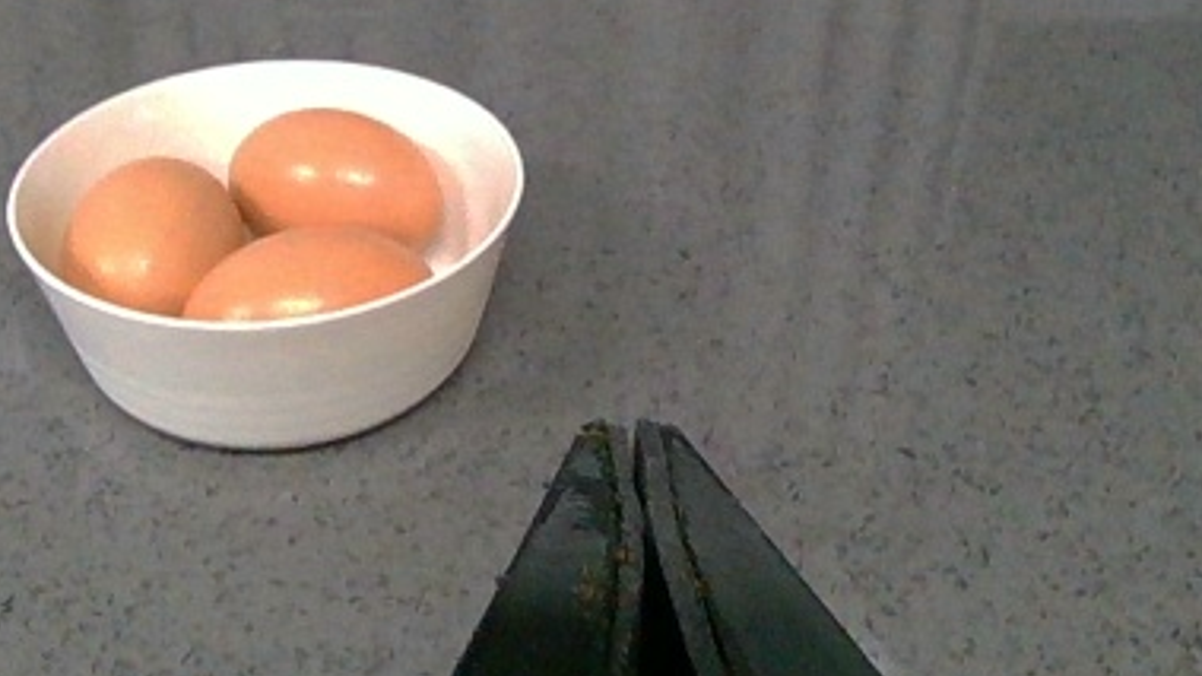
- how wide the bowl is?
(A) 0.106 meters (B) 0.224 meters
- A
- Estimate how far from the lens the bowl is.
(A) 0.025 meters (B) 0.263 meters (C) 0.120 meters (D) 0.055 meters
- B
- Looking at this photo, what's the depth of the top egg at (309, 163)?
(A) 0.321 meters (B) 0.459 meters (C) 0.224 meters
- A
